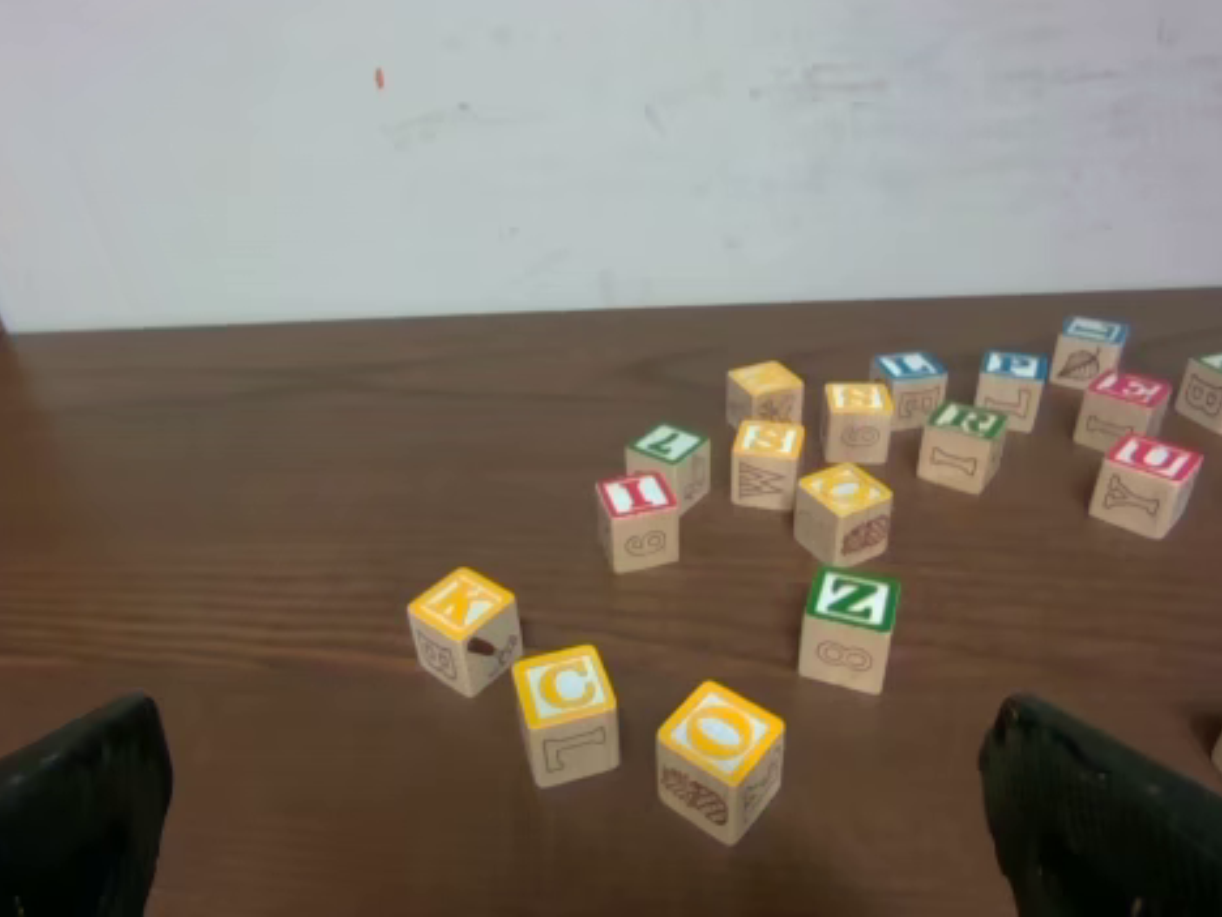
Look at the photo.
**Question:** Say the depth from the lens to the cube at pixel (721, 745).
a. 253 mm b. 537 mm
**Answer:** a

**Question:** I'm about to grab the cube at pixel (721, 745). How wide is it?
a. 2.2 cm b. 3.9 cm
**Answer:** b

